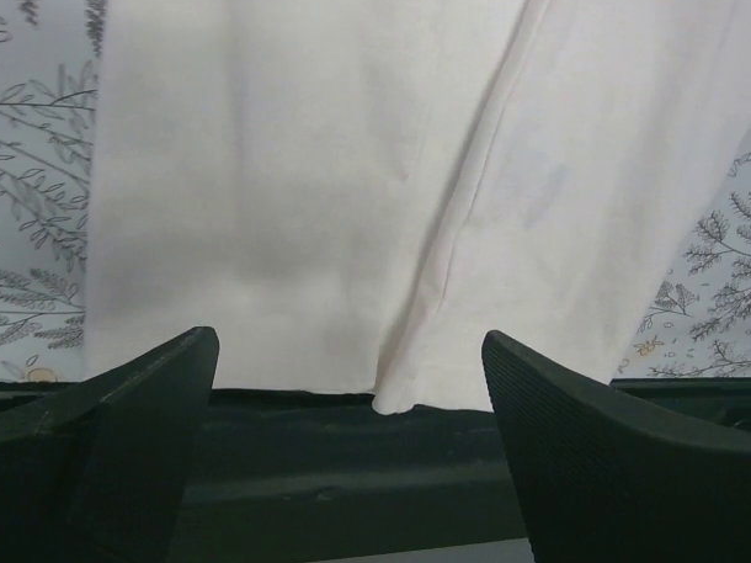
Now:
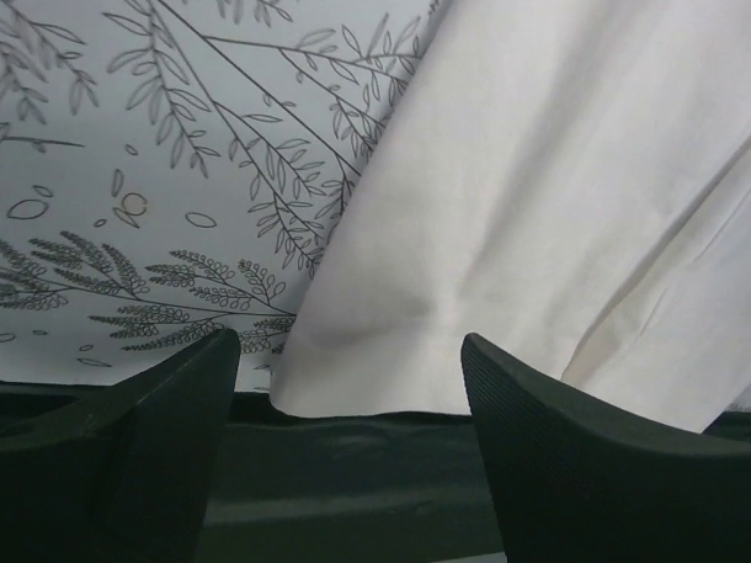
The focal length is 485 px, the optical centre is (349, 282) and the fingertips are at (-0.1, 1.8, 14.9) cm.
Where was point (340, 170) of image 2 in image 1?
[80, 187]
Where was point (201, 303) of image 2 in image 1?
[12, 307]
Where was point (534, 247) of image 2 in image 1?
[291, 226]
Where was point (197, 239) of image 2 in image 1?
out of view
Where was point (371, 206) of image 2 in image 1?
[104, 210]
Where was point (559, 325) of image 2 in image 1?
[357, 297]
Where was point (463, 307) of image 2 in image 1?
[249, 289]
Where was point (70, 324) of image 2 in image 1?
out of view
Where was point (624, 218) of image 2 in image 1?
[370, 189]
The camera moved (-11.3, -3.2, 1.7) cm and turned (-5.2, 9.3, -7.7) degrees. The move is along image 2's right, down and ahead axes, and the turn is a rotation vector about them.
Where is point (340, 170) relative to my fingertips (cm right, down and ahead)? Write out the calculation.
In image 1: (80, 187)
Lens distortion: small
With the camera's turn undone = (80, 187) rotated by (5.2, -9.3, 7.7) degrees = (-22, 80)
Shift in x = -22 - 340 = -362 px
Pixels from centre = -22 - 349 = -371 px
Depth = (focal length · move right - pixels from centre · move ahead) / shift = (485 · (-11.3) - (-371) · 1.7) / (-362) = (-5480.5 - (-630.7)) / (-362) = -4849.8 / (-362) = 13.4 cm
Right of the camera = (x - centre x) · depth / focal length = (340 - 349) · 13.4 / 485 = -0.2 cm
Down from the camera = (y - centre y) · depth / focal length = (170 - 282) · 13.4 / 485 = -3.1 cm
From the fingertips = (right, down, depth) - fingertips = (-0.2, -3.1, 13.4) - (-0.1, 1.8, 14.9) = (-0.1, -4.9, -1.5) cm
Would closing now pinch that exact spot? no
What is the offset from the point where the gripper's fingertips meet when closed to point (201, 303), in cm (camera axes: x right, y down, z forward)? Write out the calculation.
In image 1: (12, 307)
Lens distortion: small
With the camera's turn undone = (12, 307) rotated by (5.2, -9.3, 7.7) degrees = (-120, 205)
Shift in x = -120 - 201 = -321 px
Pixels from centre = -120 - 349 = -469 px
Depth = (focal length · move right - pixels from centre · move ahead) / shift = (485 · (-11.3) - (-469) · 1.7) / (-321) = (-5480.5 - (-797.3)) / (-321) = -4683.2 / (-321) = 14.6 cm
Right of the camera = (x - centre x) · depth / focal length = (201 - 349) · 14.6 / 485 = -4.5 cm
Down from the camera = (y - centre y) · depth / focal length = (303 - 282) · 14.6 / 485 = 0.6 cm
From the fingertips = (right, down, depth) - fingertips = (-4.5, 0.6, 14.6) - (-0.1, 1.8, 14.9) = (-4.4, -1.2, -0.3) cm
Would closing now pinch that exact spot? maybe
